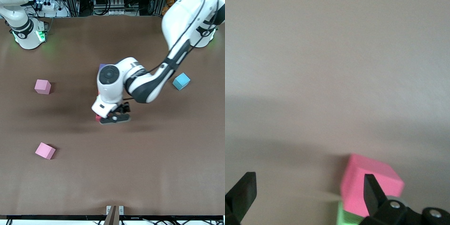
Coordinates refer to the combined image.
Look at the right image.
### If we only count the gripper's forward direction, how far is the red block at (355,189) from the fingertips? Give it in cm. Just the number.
5.7

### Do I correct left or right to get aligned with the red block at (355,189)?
right

